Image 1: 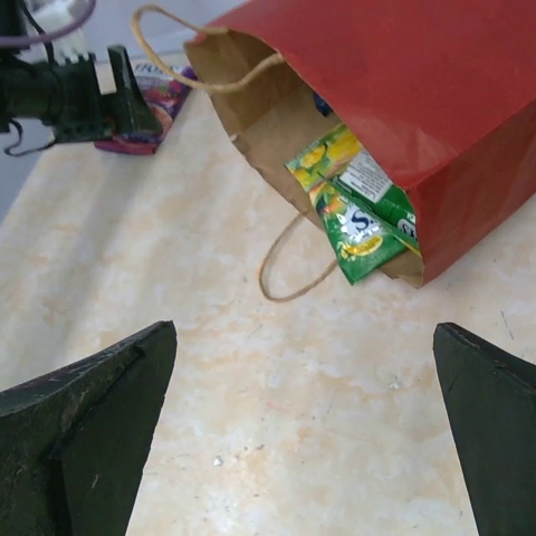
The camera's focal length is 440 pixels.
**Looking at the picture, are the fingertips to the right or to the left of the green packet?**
left

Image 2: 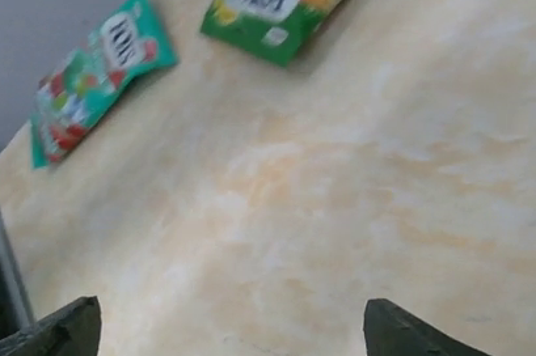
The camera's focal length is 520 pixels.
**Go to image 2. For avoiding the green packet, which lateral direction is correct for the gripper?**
right

